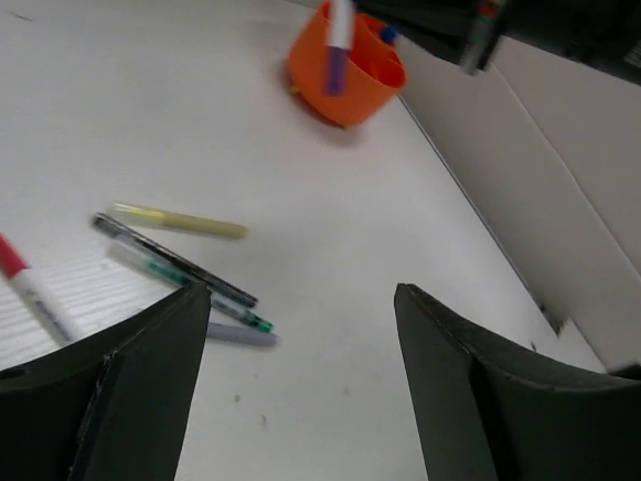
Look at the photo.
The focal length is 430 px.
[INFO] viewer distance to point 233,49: 21.2 inches
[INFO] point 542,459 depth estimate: 2.3 inches
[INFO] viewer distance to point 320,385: 14.5 inches
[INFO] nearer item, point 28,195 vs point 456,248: point 28,195
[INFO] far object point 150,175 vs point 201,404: point 150,175
